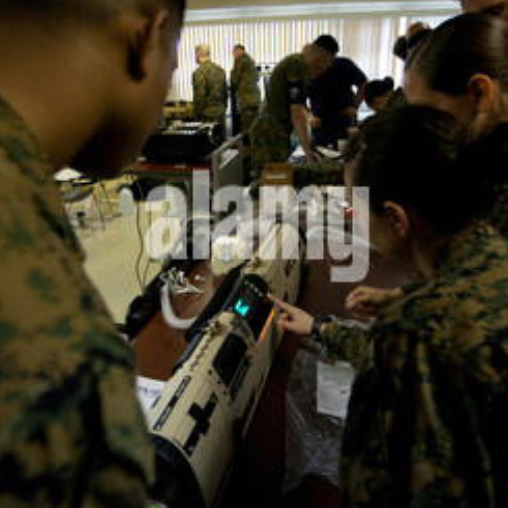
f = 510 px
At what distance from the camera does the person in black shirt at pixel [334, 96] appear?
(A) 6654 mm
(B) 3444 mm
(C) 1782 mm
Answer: B
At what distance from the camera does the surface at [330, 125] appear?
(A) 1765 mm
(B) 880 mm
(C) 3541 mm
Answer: C
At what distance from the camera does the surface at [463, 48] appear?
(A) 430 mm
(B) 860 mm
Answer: B
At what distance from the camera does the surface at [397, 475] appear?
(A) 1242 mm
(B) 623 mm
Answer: B
